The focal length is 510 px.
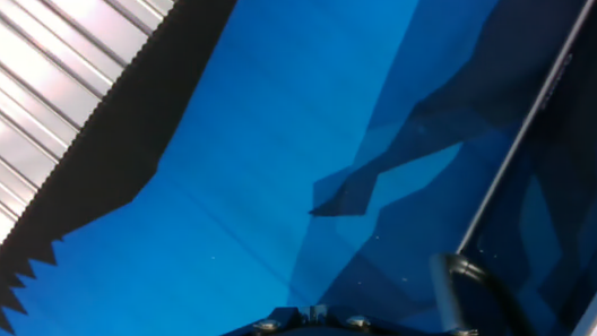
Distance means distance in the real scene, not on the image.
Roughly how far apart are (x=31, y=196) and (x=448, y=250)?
416 mm

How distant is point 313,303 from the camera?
49.8 cm

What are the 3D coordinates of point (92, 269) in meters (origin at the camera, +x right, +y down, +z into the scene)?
(-0.211, 0.104, 0.532)

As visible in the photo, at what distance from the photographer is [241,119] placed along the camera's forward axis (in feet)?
1.57

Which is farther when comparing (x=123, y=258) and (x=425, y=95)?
(x=123, y=258)

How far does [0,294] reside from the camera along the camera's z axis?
55.5 centimetres

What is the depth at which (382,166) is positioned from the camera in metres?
0.47

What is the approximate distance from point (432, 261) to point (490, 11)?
8.49 inches

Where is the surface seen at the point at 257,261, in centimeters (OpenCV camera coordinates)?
(-4.0, 9.2, 50.0)

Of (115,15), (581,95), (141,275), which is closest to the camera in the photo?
(581,95)

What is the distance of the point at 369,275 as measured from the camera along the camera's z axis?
485 mm

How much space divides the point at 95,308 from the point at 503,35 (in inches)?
18.69

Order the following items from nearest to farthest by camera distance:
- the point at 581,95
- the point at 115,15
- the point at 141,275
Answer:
the point at 581,95, the point at 115,15, the point at 141,275

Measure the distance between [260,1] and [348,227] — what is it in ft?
0.72

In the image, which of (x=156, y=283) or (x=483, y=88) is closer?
(x=483, y=88)

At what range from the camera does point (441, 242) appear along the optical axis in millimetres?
468

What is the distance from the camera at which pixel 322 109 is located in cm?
46.5

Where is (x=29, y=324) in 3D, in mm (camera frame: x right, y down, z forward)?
(-287, 167, 555)

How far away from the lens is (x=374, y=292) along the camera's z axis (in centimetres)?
48.6

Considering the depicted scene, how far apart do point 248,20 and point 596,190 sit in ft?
1.11

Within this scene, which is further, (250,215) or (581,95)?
(250,215)

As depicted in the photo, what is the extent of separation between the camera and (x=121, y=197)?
51.3 cm

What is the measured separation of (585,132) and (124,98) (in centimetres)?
41.6
